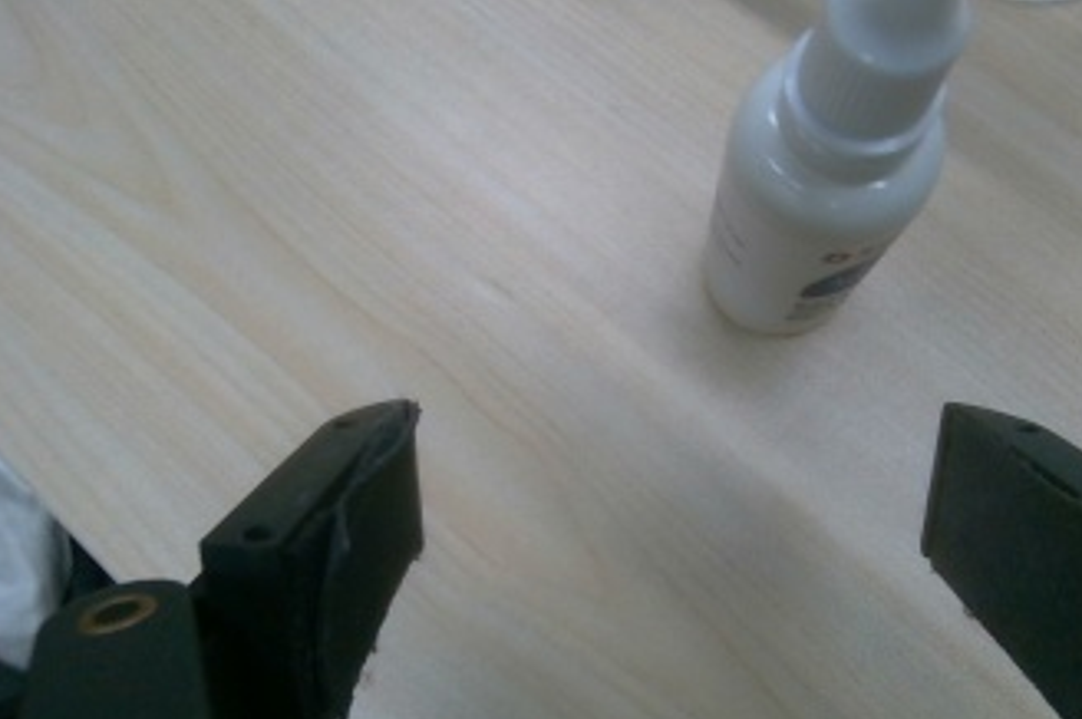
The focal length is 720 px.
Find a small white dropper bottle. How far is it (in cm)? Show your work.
Location: (836, 169)
Edges: (731, 137), (934, 182)
Size in pixels = √((934 - 731)² + (182 - 137)²) = 208 px
Physical size ≈ 2.8 cm
Distance = focal length × physical size / size in pixels = 720 × 2.8 / 208 = 9.7 cm
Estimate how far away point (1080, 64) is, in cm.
15.7
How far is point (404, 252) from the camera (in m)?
0.158
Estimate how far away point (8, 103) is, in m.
0.171
